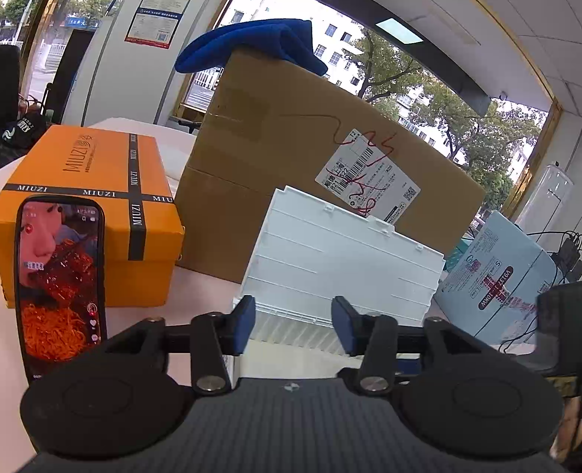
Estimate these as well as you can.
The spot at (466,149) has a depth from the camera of 3588mm.
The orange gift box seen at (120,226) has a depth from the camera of 210mm.
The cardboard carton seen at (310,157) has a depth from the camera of 300mm.
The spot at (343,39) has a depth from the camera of 3051mm.
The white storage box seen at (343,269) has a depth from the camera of 248mm.
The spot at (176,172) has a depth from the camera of 551mm.
